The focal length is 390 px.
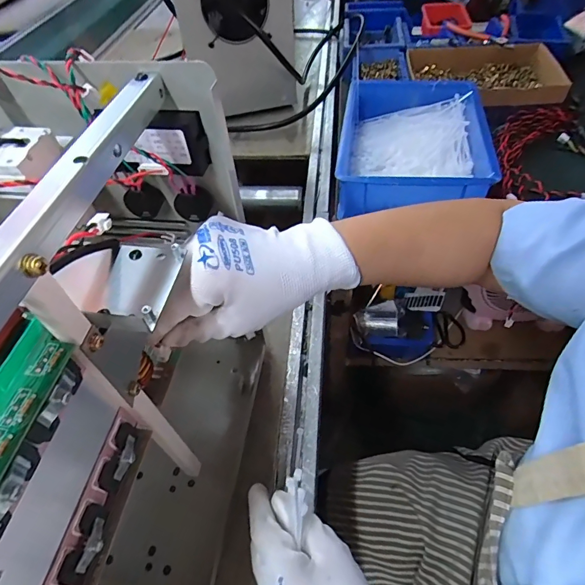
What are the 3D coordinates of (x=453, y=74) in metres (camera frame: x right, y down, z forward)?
(0.340, -0.460, 0.833)

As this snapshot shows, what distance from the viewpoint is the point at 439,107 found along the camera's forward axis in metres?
0.68

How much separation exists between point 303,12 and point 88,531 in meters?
1.51

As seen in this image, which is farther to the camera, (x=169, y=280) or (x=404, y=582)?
(x=404, y=582)

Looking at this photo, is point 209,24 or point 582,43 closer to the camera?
point 209,24

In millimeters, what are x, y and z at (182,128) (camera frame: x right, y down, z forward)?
(-72, -107, 258)

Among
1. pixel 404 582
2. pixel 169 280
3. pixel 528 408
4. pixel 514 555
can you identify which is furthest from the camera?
pixel 528 408

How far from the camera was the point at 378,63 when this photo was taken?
2.651 feet

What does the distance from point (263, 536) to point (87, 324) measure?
21.5cm

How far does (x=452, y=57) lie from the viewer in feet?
2.62

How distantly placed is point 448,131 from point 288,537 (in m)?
0.62

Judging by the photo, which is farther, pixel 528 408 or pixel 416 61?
pixel 528 408

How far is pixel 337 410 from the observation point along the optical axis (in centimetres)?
116.9

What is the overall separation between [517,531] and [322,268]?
218mm

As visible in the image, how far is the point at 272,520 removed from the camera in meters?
0.30

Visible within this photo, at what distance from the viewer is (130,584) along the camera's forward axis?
12.69 inches

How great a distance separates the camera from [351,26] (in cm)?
90.7

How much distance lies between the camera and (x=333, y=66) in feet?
3.21

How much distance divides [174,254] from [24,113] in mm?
164

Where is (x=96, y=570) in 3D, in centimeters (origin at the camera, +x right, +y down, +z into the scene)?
(-10.9, 15.5, 22.0)

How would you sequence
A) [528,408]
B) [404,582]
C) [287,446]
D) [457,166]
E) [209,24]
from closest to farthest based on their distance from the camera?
[287,446], [404,582], [457,166], [209,24], [528,408]

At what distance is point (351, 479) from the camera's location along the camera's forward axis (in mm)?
540

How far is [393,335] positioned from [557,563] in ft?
1.97
